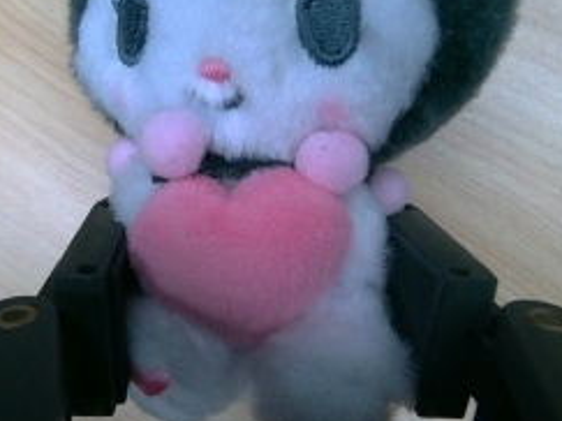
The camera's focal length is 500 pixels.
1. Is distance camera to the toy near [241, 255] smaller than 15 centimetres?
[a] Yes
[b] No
a
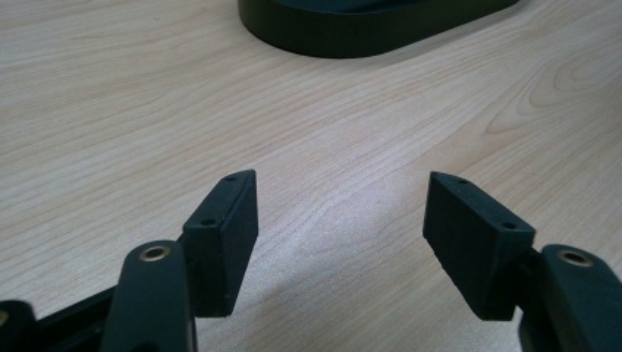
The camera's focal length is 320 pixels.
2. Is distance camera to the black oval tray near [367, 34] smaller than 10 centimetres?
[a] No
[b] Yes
a
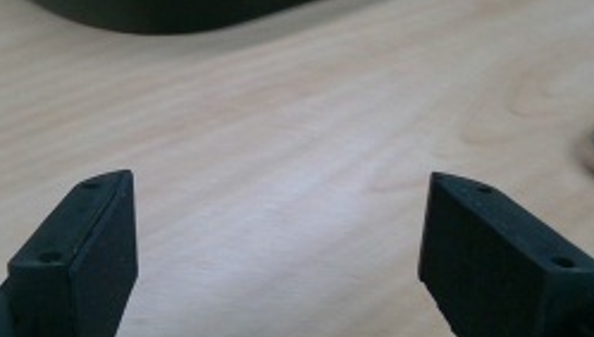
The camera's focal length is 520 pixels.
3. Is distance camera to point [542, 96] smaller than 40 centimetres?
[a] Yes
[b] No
a
